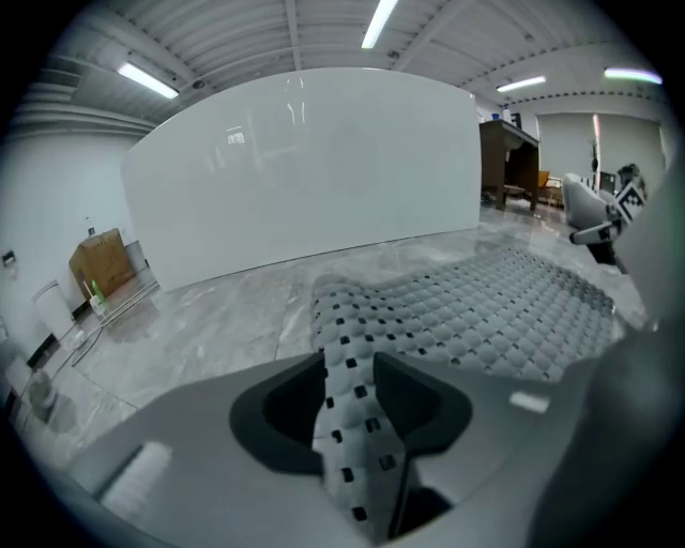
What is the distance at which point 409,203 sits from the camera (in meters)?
0.476

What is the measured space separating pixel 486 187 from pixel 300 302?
67.70 inches

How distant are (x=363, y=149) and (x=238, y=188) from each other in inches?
14.35

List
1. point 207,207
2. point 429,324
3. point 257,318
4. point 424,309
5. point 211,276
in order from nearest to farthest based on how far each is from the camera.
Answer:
point 429,324 < point 424,309 < point 257,318 < point 207,207 < point 211,276

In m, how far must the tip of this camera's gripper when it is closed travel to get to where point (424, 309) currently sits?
0.144

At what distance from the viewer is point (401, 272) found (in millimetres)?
328

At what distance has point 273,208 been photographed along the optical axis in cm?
41.4

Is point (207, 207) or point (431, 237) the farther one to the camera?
point (431, 237)

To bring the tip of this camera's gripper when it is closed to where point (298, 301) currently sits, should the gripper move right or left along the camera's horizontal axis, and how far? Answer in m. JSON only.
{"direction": "left", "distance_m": 0.100}

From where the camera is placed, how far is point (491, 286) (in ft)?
0.749

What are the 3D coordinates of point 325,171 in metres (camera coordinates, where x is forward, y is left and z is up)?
(0.397, 0.059, 0.275)

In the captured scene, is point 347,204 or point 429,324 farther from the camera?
point 347,204

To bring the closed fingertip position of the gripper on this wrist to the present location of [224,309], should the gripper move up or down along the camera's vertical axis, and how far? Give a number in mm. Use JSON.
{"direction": "down", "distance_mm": 27}

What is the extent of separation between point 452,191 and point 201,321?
0.811m

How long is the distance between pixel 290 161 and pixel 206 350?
1.522 feet

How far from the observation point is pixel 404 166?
1.380 ft

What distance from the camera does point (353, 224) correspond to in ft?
1.558

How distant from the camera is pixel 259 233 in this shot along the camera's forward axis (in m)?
0.437

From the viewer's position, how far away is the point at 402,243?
18.81 inches

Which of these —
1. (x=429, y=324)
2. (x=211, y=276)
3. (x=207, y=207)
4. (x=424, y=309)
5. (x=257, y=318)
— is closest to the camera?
(x=429, y=324)

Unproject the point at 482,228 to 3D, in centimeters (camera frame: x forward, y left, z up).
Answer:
(55.0, -56.2, 18.4)

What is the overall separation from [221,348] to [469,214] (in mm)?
833

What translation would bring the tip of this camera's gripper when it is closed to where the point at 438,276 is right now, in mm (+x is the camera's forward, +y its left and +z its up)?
(171, -162, 46)

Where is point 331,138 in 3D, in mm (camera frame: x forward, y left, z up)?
(359, 44, 359)

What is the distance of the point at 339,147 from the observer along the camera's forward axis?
373 millimetres

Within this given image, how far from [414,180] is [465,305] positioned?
1.361ft

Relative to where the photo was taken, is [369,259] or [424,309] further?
[369,259]
